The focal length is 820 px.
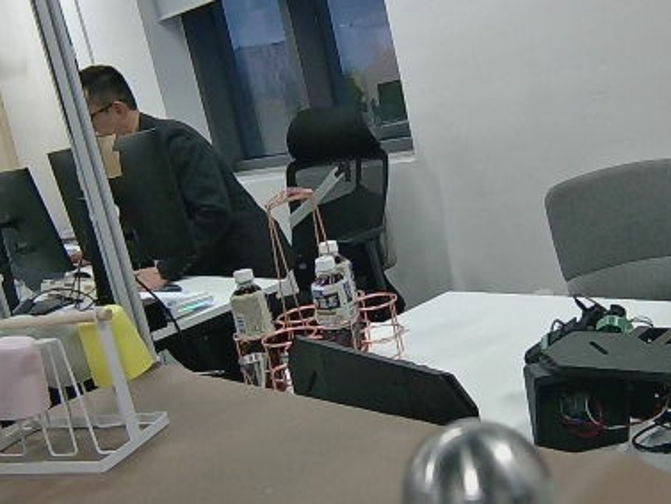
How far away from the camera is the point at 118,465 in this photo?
38.19 inches

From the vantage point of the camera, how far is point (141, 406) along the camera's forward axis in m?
1.157

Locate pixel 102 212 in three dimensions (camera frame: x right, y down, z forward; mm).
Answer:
(-347, -58, 1265)

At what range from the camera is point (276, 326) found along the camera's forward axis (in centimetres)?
138.5

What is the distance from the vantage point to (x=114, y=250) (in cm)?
127.3

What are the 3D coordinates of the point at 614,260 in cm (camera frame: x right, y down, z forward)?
(71.5, 2.2, 206.2)

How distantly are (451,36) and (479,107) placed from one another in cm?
28.4

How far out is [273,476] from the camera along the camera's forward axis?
33.24 inches

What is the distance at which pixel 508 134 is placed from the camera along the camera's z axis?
298.6cm

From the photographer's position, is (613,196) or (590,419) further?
(613,196)

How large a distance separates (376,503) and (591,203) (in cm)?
149.0

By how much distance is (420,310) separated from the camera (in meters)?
1.679

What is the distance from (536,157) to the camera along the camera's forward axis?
2.923 m

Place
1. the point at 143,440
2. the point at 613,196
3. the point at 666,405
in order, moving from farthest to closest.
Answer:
the point at 613,196 > the point at 143,440 > the point at 666,405

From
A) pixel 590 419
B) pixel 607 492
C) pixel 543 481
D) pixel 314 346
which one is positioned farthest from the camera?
pixel 314 346

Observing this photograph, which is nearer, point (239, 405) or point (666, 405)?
point (666, 405)

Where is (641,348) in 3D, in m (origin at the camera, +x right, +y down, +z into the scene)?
(0.339, 0.107, 0.889)

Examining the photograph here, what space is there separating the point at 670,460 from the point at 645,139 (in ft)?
6.337

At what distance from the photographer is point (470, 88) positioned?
3054mm

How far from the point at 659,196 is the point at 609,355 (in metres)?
1.271

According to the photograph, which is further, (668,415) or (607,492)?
(668,415)

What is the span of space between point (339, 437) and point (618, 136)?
2084mm

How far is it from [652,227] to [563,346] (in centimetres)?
122.8
